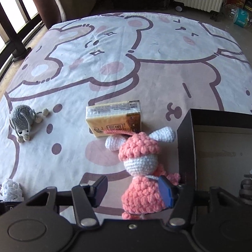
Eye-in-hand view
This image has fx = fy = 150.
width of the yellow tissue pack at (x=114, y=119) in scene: 0.038 meters
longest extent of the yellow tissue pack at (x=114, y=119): 0.073 meters
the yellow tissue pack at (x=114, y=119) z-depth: 0.195 meters
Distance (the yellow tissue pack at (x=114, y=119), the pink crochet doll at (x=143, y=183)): 0.089 meters
